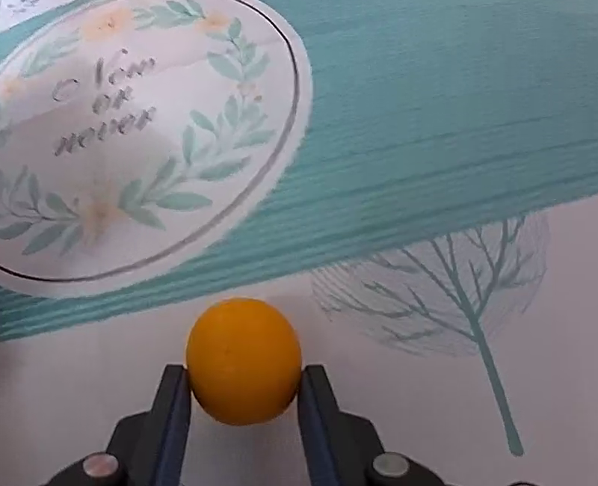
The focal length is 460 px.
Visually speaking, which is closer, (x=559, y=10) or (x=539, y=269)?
(x=539, y=269)

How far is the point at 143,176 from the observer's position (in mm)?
185

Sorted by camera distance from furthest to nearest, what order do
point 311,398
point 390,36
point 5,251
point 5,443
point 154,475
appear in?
point 390,36 → point 5,251 → point 5,443 → point 311,398 → point 154,475

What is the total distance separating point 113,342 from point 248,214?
0.07 m

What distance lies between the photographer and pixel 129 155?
0.625ft

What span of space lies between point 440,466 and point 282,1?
0.24 meters

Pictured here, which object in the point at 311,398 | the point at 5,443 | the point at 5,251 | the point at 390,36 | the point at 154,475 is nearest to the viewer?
the point at 154,475

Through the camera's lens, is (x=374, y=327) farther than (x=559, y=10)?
No

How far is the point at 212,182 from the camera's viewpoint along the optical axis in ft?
0.60

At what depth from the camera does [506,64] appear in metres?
0.21

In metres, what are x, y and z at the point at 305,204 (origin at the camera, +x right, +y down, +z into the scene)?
(0.003, -0.015, 0.176)

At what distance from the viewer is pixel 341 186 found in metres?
0.18

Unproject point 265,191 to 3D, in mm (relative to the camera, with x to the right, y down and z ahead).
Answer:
(-13, -20, 179)

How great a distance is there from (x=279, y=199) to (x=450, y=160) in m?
0.07

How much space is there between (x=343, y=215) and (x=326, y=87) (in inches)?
2.65

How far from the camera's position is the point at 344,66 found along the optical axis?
0.680 feet

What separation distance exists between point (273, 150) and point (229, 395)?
0.11 m

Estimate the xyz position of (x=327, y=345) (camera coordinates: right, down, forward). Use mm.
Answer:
(10, 34, 153)

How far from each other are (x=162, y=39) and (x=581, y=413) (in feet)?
0.86

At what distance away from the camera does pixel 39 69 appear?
224 mm

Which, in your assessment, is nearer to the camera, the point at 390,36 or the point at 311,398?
the point at 311,398

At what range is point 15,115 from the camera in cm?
20.9

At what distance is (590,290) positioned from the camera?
0.16 m
